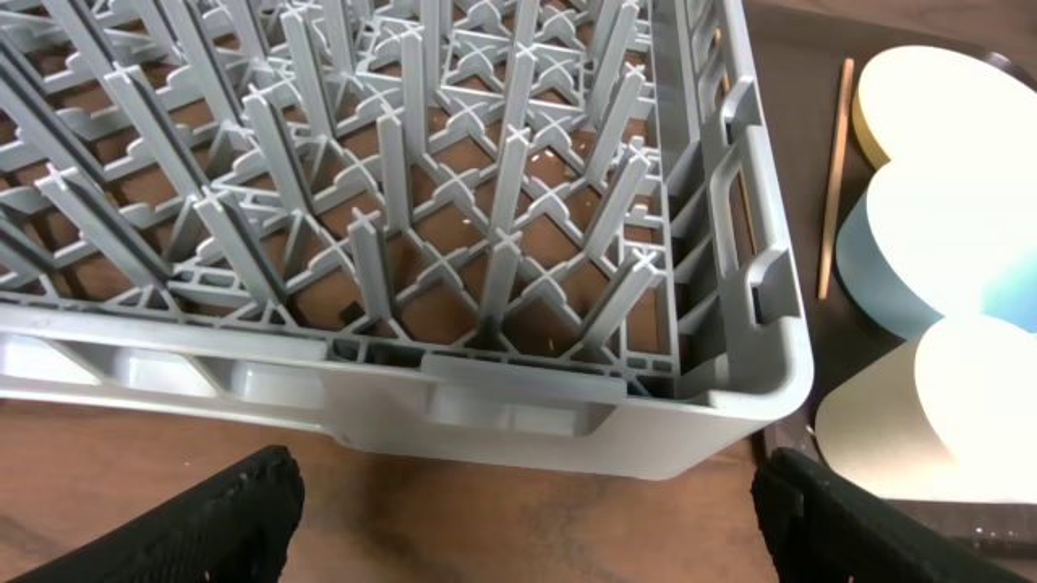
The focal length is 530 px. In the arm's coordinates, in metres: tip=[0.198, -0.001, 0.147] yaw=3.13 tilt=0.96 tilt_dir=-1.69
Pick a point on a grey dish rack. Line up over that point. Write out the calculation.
Grey dish rack: pixel (170, 243)
Going straight down, the gripper lands at: (464, 534)
Error right in the picture ~ -0.150 m
Error up in the picture ~ 0.123 m
Picture right, in the arm's axes = (cos(yaw), sin(yaw)) = (cos(3.13), sin(3.13)) = (-1.000, 0.012)
Picture up, in the arm's axes = (-sin(yaw), cos(yaw)) = (-0.012, -1.000)
Move = error right * picture right + error up * picture up = -0.150 * (-1.000, 0.012) + 0.123 * (-0.012, -1.000) = (0.149, -0.125) m
Target = tip + move = (0.198, -0.001) + (0.149, -0.125) = (0.347, -0.126) m
Distance to move = sqrt(0.149**2 + (-0.125)**2) = 0.194 m
Lined up to begin with (within 0.02 m)? 0.194 >= 0.02, so no
